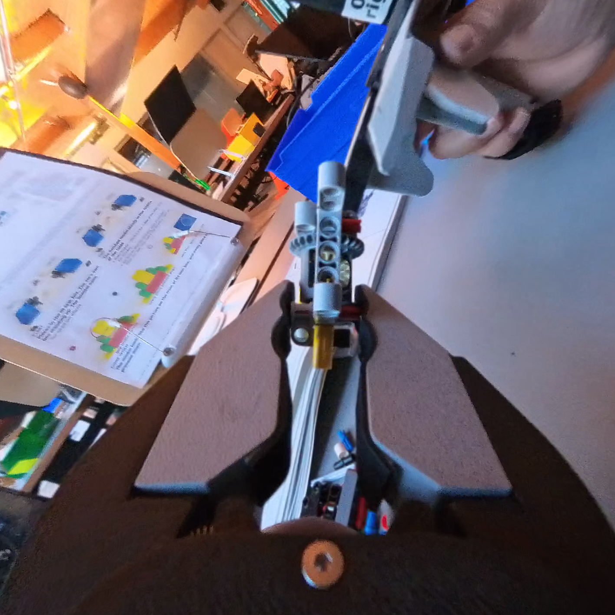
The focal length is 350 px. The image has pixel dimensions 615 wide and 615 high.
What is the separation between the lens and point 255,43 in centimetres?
513.4

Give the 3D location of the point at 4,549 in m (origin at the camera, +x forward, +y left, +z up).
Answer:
(0.352, 0.294, -0.236)

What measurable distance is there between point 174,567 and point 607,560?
6.5cm

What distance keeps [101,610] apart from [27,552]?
0.02 meters

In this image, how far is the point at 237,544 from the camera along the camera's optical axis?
0.169 ft

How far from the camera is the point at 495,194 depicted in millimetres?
252

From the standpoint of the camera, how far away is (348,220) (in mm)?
116

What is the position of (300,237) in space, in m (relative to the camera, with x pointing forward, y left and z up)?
(0.116, 0.001, 0.023)

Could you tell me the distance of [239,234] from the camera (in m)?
0.56

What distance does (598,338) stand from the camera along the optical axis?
0.14 meters

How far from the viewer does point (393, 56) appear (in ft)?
0.56

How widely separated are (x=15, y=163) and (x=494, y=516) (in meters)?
0.80

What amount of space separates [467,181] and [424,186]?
83 millimetres

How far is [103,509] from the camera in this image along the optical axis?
2.40 inches

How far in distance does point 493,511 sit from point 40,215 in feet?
2.20

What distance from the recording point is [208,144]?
2.01 m

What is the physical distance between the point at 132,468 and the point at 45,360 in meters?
0.47

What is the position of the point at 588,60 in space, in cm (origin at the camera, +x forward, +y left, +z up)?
(19.9, -16.4, 14.4)
